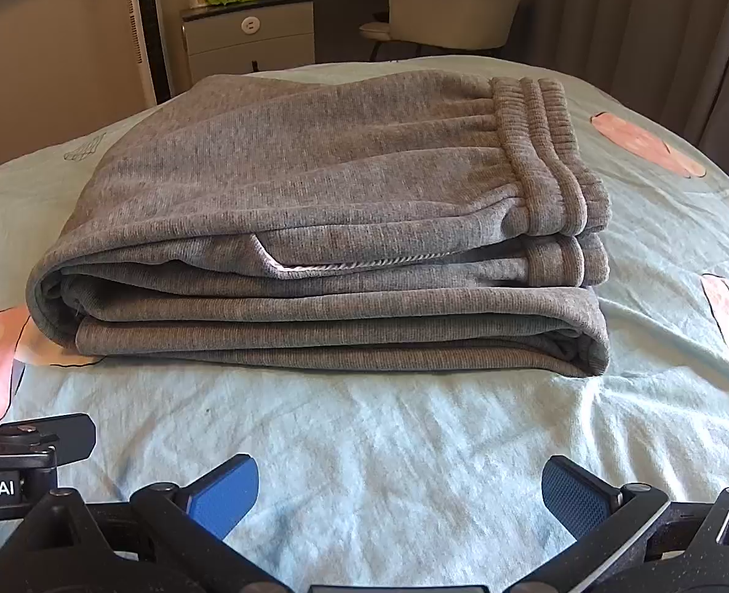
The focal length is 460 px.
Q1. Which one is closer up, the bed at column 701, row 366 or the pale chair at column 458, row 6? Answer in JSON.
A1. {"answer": "bed"}

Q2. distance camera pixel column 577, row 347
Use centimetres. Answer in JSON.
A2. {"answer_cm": 20.2}

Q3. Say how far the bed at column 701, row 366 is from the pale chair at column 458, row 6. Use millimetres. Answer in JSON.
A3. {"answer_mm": 1230}

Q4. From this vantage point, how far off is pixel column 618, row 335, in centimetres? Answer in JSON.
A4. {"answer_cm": 22.0}

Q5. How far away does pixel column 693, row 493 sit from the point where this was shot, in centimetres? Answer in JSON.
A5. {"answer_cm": 14.7}

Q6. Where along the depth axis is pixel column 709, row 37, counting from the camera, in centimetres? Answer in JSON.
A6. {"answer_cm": 72.4}

